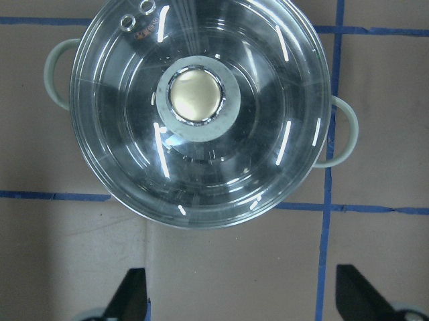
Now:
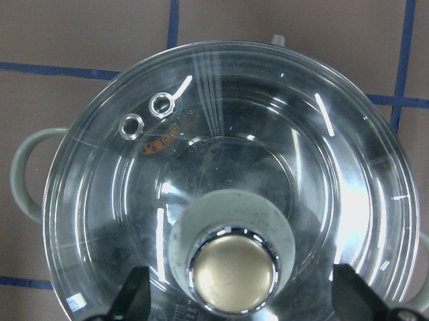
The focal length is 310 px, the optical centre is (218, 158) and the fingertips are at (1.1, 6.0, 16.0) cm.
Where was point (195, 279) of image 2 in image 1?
[171, 96]
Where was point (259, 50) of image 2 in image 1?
out of view
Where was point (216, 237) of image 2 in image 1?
[184, 71]
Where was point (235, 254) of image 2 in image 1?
[195, 80]
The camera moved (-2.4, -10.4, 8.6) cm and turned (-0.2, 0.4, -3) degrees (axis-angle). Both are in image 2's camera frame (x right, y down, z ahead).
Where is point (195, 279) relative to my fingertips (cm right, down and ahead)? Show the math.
Same point in image 1: (171, 96)
Lens distortion: small
With the camera's turn undone = (171, 96) rotated by (0.2, -0.4, 3) degrees = (172, 92)
Parallax in y = 92 − 279 = -187 px
Pixels from centre = 92 − 158 = -66 px
Depth = (focal length × move down − pixels from centre × move ahead) / parallax = (310 × (-10.4) − (-66) × 8.6) / (-187) = (-3224 − (-567.6)) / (-187) = -2656.4 / (-187) = 14.2 cm
Right of the camera = (x − centre x) × depth / focal length = (195 − 218) × 14.2 / 310 = -1.1 cm
Down from the camera = (y − centre y) × depth / focal length = (279 − 158) × 14.2 / 310 = 5.5 cm
From the fingertips = (right, down, depth) − fingertips = (-1.1, 5.5, 14.2) − (1.1, 6.0, 16.0) = (-2.2, -0.5, -1.8) cm
Would closing now pinch that exact spot? maybe
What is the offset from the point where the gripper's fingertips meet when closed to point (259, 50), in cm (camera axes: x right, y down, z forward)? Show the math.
Same point in image 1: out of view, so can't triangulate
Depth ≈ 18.9 cm
Right of the camera = (x − centre x) × depth / focal length = (259 − 218) × 18.9 / 310 = 2.5 cm
Down from the camera = (y − centre y) × depth / focal length = (50 − 158) × 18.9 / 310 = -6.6 cm
From the fingertips = (right, down, depth) − fingertips = (2.5, -6.6, 18.9) − (1.1, 6.0, 16.0) = (1.4, -12.6, 2.9) cm
Would closing now pinch that exact spot? no
